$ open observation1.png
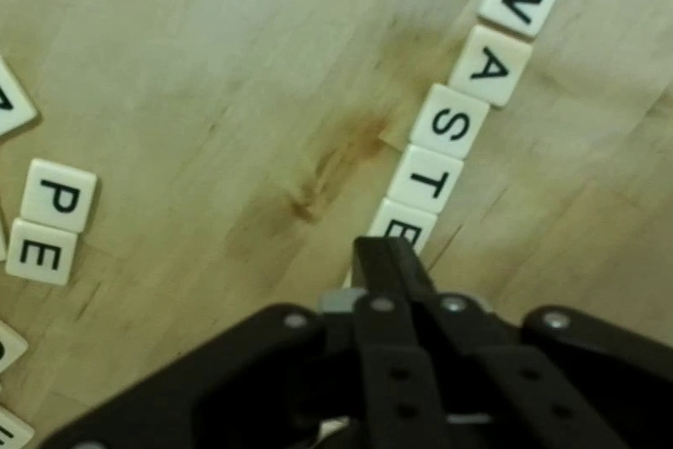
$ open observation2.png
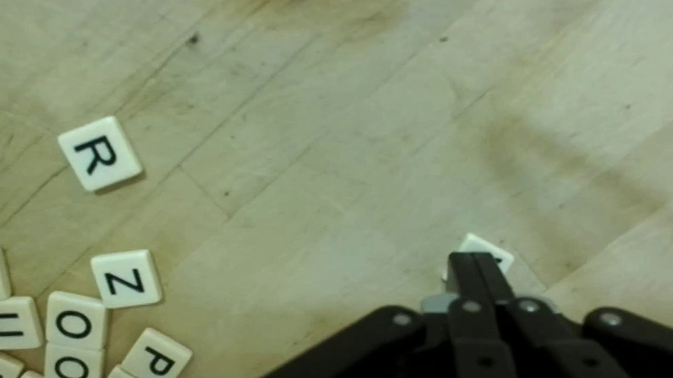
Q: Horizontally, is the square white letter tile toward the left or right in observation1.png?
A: Right
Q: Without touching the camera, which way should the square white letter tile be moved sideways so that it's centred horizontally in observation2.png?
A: Right
